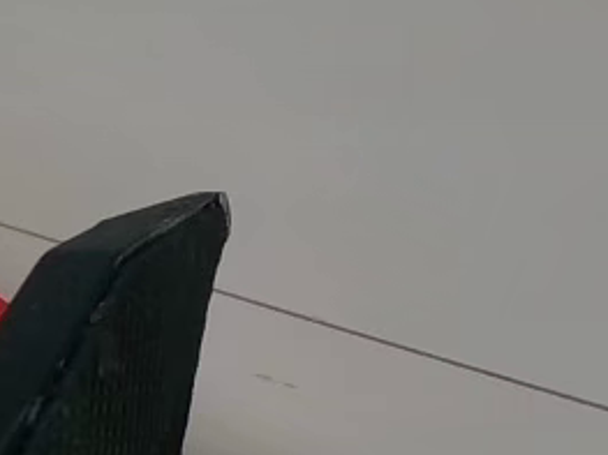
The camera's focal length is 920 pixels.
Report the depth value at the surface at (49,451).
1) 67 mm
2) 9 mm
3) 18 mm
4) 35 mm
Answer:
1
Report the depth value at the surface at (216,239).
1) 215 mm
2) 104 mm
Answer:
2
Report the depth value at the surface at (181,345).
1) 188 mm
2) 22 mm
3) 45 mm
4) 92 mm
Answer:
4
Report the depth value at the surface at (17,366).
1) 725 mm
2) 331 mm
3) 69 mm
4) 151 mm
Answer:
3
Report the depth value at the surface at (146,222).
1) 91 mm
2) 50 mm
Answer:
1
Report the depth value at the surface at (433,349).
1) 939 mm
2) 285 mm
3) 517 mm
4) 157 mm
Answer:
2
